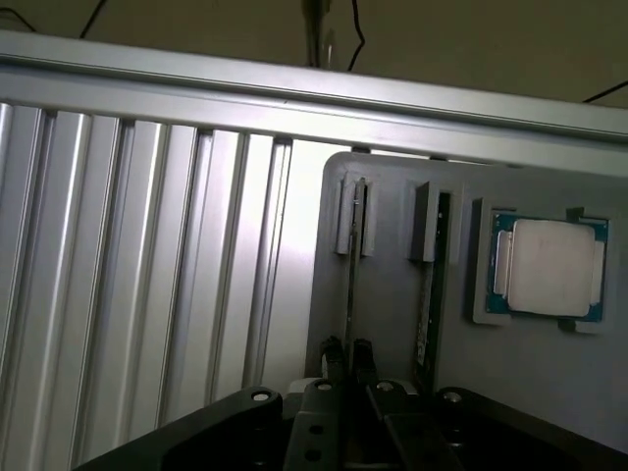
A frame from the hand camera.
<question>Give me the range from the camera to the spot at <14, 236>.
(A) 91 mm
(B) 192 mm
(C) 406 mm</question>
<answer>(B)</answer>
<question>Which is nearer to us in this shot, the spot at <592, 309> or the spot at <471, 401>?
(A) the spot at <471, 401>
(B) the spot at <592, 309></question>
<answer>(A)</answer>
<question>Depth of the spot at <621, 146> from the viewer?
(A) 127 mm
(B) 198 mm
(C) 82 mm
(D) 309 mm</question>
<answer>(B)</answer>
